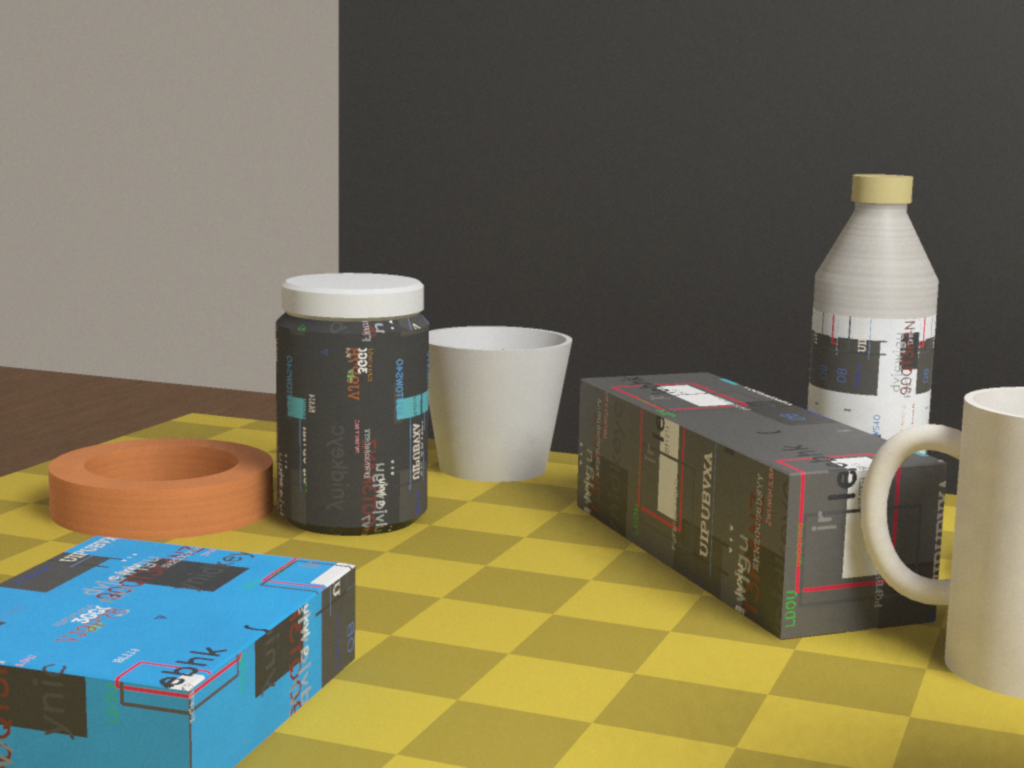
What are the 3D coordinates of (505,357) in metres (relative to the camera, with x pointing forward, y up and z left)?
(0.828, 0.014, 0.003)

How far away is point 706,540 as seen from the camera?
669mm

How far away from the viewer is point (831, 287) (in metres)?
0.790

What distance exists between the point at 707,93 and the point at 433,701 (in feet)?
2.127

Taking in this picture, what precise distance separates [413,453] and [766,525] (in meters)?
0.198

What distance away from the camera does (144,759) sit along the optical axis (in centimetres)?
46.3

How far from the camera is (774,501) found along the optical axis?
2.009 ft

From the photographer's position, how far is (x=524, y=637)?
2.006ft

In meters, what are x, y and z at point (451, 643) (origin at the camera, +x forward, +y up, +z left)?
(0.603, -0.101, 0.023)

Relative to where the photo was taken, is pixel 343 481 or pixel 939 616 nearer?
pixel 939 616

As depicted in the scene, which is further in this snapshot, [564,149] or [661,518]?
[564,149]

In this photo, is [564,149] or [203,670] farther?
[564,149]

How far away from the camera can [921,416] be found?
2.617 feet

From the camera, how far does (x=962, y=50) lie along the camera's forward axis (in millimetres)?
1022

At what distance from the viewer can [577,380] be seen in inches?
45.63

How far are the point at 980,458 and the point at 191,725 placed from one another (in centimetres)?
29.2

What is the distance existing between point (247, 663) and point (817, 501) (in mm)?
237
